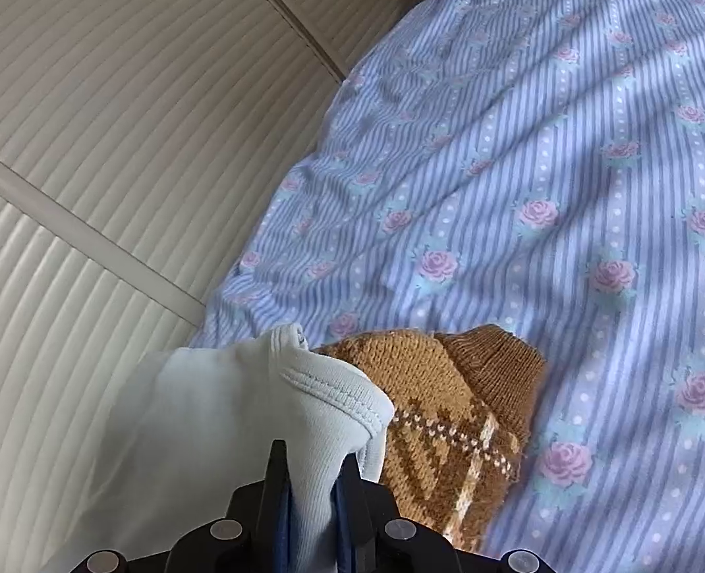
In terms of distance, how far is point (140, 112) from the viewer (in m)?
0.752

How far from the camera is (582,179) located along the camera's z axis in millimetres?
197

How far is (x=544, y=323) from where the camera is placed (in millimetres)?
173

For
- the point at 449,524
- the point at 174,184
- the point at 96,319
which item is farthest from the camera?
the point at 174,184

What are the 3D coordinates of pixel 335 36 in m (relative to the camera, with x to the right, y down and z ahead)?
(-0.036, -0.861, 1.200)

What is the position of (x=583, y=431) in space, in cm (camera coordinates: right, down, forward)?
(9.4, 5.4, 13.6)

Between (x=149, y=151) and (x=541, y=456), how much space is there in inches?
35.51

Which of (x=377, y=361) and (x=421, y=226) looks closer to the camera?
(x=377, y=361)

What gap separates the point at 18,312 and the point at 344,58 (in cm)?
121.9

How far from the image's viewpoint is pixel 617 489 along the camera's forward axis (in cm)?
11.6

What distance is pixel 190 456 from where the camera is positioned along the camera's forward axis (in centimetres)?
12.7

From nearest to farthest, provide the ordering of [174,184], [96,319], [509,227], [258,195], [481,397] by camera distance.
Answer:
[481,397]
[509,227]
[96,319]
[174,184]
[258,195]

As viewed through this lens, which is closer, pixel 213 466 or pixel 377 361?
pixel 213 466

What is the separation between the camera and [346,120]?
0.414 metres

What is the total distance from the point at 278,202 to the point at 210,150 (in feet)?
2.102

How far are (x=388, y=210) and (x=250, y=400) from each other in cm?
18.1

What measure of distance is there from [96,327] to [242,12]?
0.924 m

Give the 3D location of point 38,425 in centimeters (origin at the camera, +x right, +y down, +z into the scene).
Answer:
(-60.5, 25.0, 57.7)

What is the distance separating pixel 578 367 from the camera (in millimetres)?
151

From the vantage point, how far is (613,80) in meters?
0.217

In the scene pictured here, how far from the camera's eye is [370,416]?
0.114m

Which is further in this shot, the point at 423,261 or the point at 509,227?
the point at 423,261

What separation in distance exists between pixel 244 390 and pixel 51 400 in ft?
2.395
